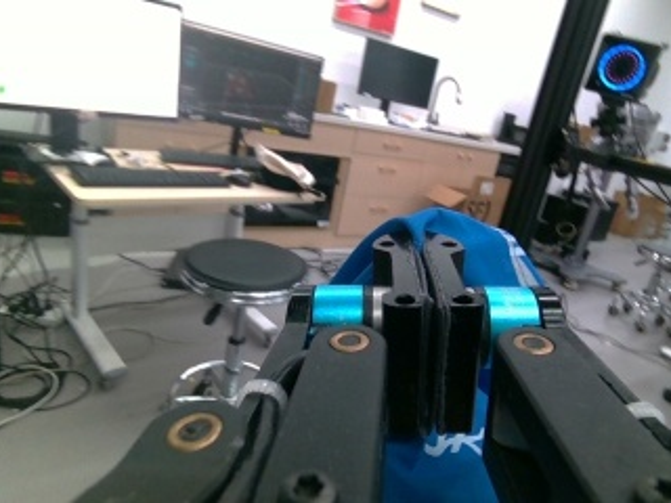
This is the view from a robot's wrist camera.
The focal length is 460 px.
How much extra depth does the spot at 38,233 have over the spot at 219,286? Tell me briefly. Roughly 1.39 metres farther from the camera.
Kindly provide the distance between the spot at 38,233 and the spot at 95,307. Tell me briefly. About 0.82 metres apart.
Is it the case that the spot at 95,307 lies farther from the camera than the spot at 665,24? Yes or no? no
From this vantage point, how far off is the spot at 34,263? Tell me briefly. Around 2.15 metres.
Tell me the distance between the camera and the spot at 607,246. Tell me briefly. 4.37 metres.
